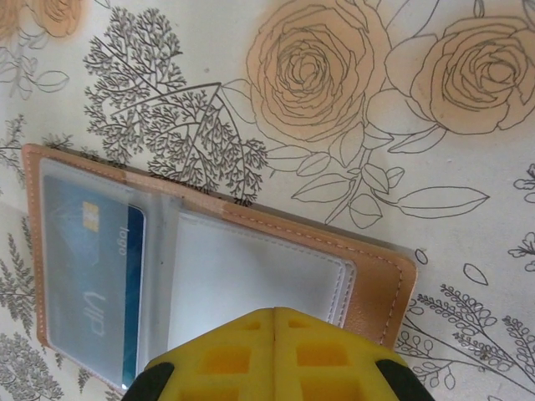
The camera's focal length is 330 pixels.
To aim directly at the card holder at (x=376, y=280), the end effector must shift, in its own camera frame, up.
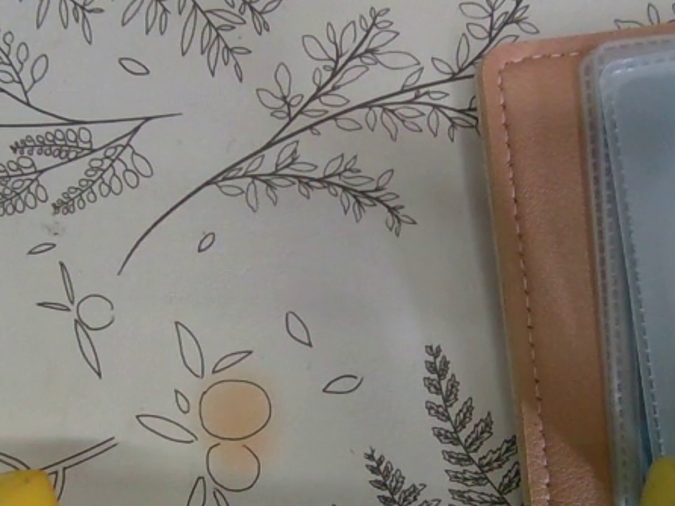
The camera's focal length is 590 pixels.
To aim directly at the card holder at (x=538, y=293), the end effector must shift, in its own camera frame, up.
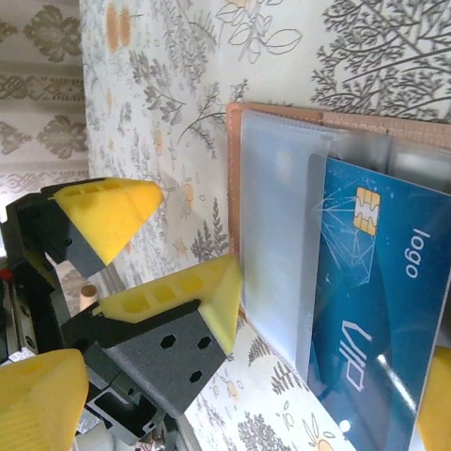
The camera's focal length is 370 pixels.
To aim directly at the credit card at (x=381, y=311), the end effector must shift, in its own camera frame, up.
